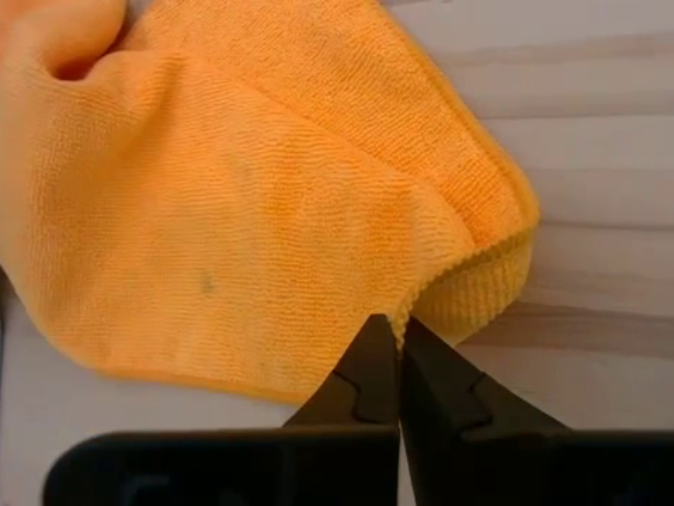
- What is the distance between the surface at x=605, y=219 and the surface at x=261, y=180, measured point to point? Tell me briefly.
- The surface at x=261, y=180 lies at a distance from the surface at x=605, y=219 of about 0.124 m.
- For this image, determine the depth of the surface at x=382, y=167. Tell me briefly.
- Looking through the camera, the surface at x=382, y=167 is about 0.163 m away.
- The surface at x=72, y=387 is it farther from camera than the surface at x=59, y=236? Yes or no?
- yes
